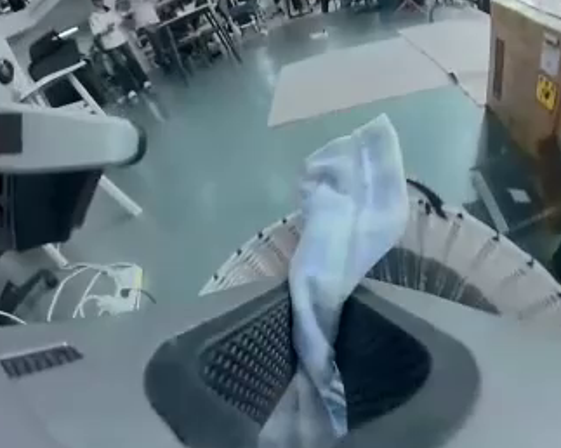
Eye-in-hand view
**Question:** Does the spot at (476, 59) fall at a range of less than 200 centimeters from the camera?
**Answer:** yes

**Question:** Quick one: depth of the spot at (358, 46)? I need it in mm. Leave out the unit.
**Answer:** 1750

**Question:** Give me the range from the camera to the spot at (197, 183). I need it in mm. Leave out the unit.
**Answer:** 1283

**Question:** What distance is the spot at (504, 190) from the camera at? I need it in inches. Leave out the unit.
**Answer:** 24

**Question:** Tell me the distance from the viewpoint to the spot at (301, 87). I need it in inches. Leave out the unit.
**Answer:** 62

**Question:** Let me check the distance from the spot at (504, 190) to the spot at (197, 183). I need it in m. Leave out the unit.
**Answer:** 1.27

